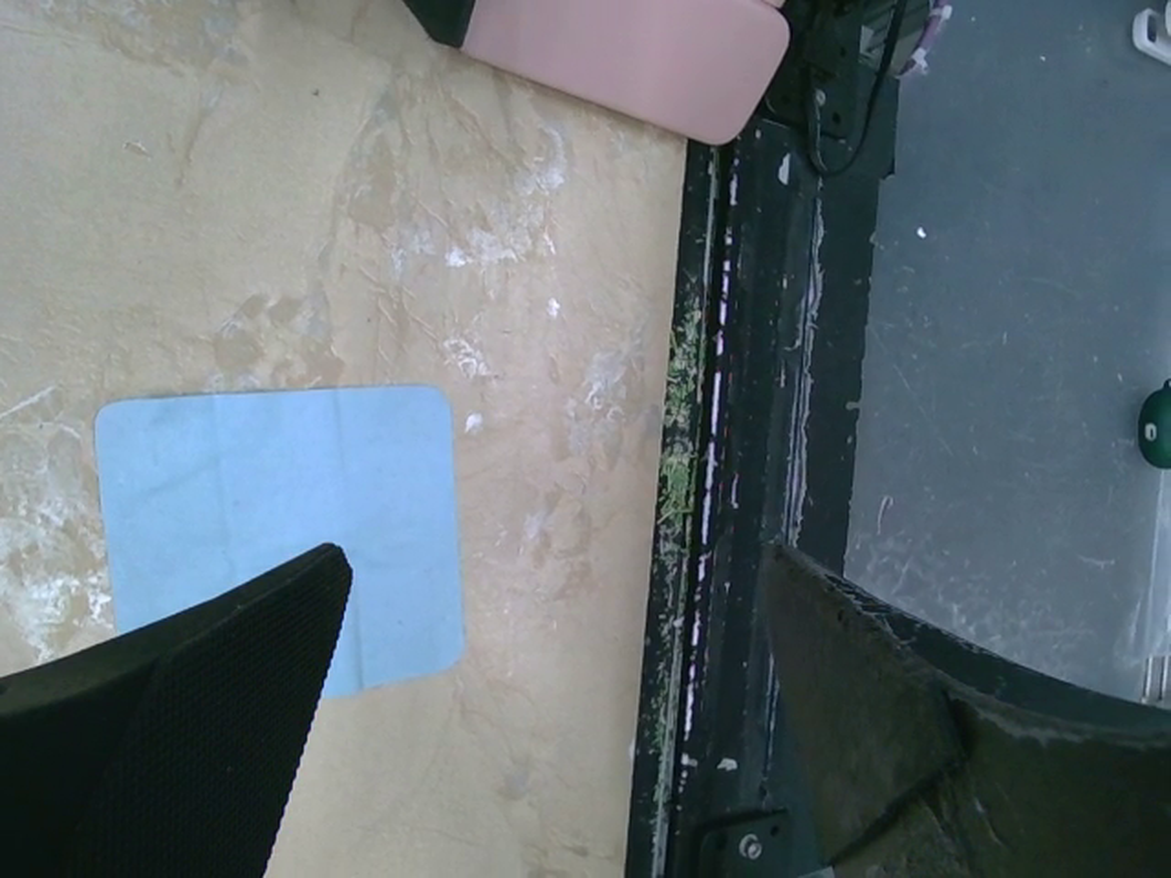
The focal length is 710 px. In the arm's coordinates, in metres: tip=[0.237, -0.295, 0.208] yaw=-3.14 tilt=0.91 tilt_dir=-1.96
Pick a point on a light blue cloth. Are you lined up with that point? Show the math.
Light blue cloth: pixel (225, 483)
Where the gripper would land if it went straight down: (384, 496)
Error right in the picture: about -0.064 m
Error up in the picture: about 0.008 m
Picture right, in the arm's axes = (cos(yaw), sin(yaw)) = (cos(-3.14), sin(-3.14)) = (-1.000, -0.002)
Picture up, in the arm's axes = (-sin(yaw), cos(yaw)) = (0.002, -1.000)
Move = error right * picture right + error up * picture up = -0.064 * (-1.000, -0.002) + 0.008 * (0.002, -1.000) = (0.064, -0.008) m
New position = tip + move = (0.237, -0.295) + (0.064, -0.008) = (0.301, -0.303) m
Length of the move = sqrt(0.064^2 + (-0.008)^2) = 0.064 m
Lined up (within 0.02 m)? 0.064 >= 0.02, so no
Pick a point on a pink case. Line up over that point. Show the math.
Pink case: pixel (685, 64)
Where the gripper would land if it went straight down: (384, 496)
Error right in the picture: about 0.132 m
Error up in the picture: about 0.206 m
Picture right, in the arm's axes = (cos(yaw), sin(yaw)) = (cos(-3.14), sin(-3.14)) = (-1.000, -0.002)
Picture up, in the arm's axes = (-sin(yaw), cos(yaw)) = (0.002, -1.000)
Move = error right * picture right + error up * picture up = 0.132 * (-1.000, -0.002) + 0.206 * (0.002, -1.000) = (-0.132, -0.206) m
New position = tip + move = (0.237, -0.295) + (-0.132, -0.206) = (0.105, -0.501) m
Length of the move = sqrt((-0.132)^2 + (-0.206)^2) = 0.245 m
Already lined up (within 0.02 m)? 0.245 >= 0.02, so no
